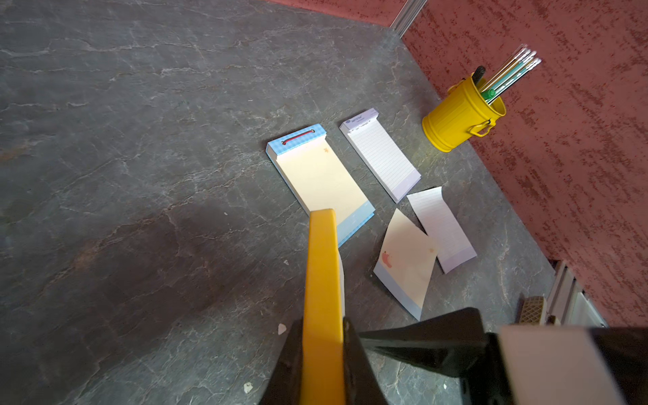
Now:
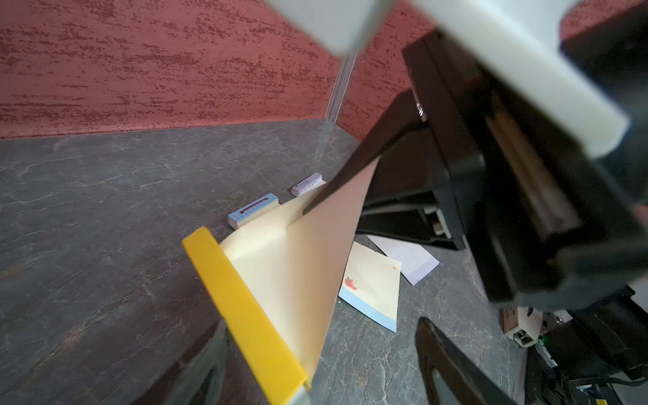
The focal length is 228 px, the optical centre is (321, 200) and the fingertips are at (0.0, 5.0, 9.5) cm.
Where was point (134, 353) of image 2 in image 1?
[155, 290]
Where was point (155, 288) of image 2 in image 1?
[179, 216]
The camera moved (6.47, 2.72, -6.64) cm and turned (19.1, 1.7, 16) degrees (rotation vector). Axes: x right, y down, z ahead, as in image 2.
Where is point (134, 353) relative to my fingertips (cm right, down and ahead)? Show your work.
In image 1: (155, 290)
Lens distortion: small
Corrected for the turn = (155, 290) rotated by (-19.1, -1.7, -16) degrees = (150, 462)
Disparity in y = 462 - 353 = 109 px
Pixels from centre = 462 - 200 = 262 px
Depth = (focal length · move down - pixels from centre · move ahead) / disparity = (228 · 2.72 - 262 · (-6.64)) / 109 = (620.16 - (-1739.68)) / 109 = 2359.84 / 109 = 21.6 cm
Right of the camera ≈ -17.8 cm
Down from the camera ≈ 13.6 cm
From the fingertips = (right, down, depth) - fingertips = (-17.8, 13.6, 21.6) - (0.0, 5.0, 9.5) = (-17.8, 8.6, 12.1) cm
Is that point where the fingertips would close? no
